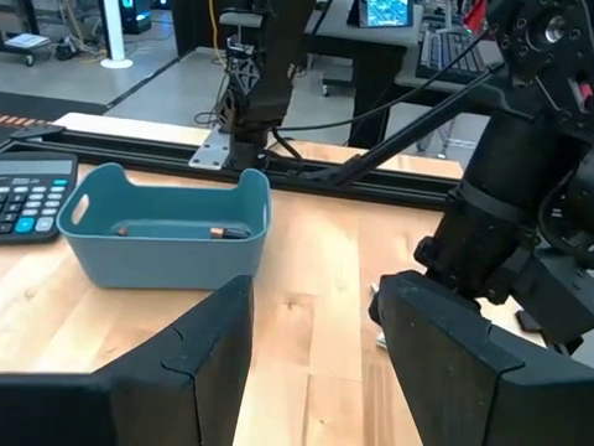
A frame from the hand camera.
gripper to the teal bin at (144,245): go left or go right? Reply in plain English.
Looks like left.
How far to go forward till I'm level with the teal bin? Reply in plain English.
24.0 centimeters forward.
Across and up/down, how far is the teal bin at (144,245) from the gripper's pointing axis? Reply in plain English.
It's 13.5 centimeters left and 8.5 centimeters down in the gripper's frame.
